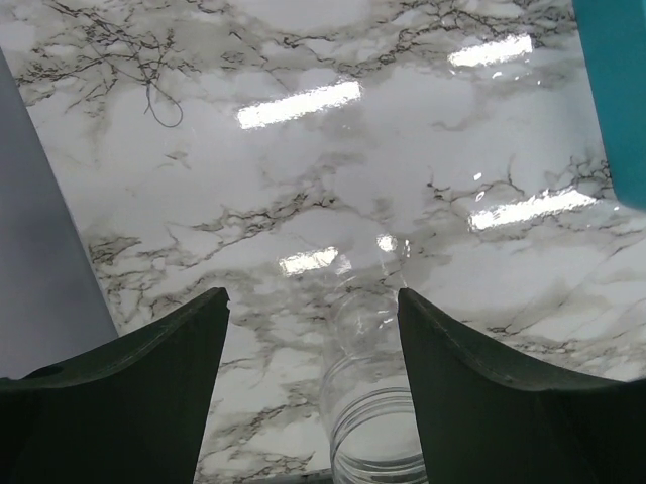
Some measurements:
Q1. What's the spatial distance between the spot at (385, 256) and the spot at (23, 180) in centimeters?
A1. Just about 25.2 cm.

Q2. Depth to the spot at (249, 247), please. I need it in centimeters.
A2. Its depth is about 28.0 cm.

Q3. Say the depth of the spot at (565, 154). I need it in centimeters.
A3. 25.7 cm from the camera.

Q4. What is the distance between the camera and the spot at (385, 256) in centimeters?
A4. The depth is 28.0 cm.

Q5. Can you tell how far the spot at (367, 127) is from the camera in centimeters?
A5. Close to 25.5 cm.

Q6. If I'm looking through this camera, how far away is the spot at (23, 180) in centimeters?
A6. The depth is 26.5 cm.

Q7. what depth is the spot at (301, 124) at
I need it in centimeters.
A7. Roughly 25.5 cm.

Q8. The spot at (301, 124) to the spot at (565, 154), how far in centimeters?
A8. I get 17.4 cm.

